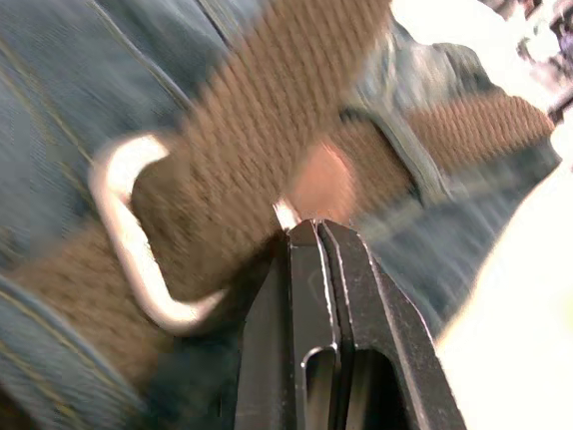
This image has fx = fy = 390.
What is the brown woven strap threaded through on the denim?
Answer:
A denim belt loop
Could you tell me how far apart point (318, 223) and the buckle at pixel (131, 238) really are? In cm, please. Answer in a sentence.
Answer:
That's roughly 3.8 cm.
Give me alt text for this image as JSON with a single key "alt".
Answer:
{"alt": "Dark gripper jaws close to a brown woven belt with a metal buckle on blue denim"}
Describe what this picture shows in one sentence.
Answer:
A close-up from a gripper camera shows its dark jaws in front of blue denim with a brown woven belt and a metal buckle.
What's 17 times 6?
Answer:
17 times 6 is 102.
